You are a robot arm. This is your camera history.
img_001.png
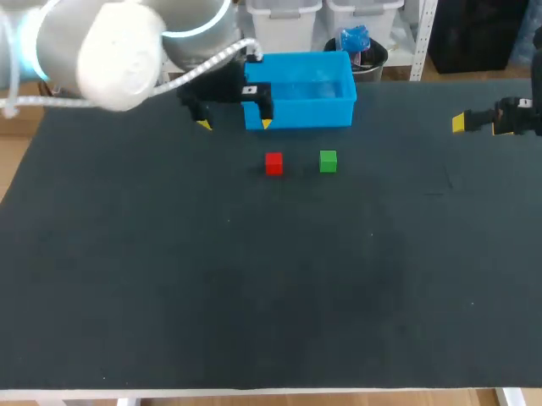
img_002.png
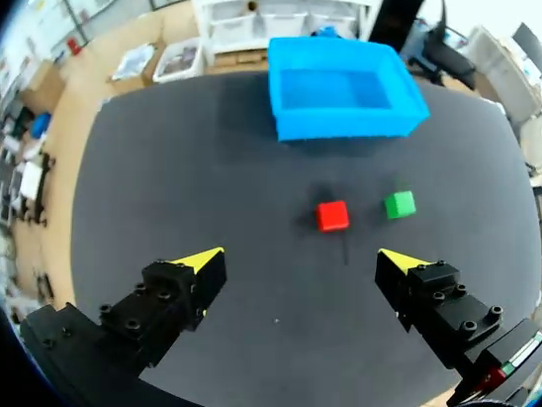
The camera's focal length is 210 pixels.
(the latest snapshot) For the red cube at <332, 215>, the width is 3.8 centimeters.
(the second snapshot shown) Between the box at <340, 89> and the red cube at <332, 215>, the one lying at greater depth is the box.
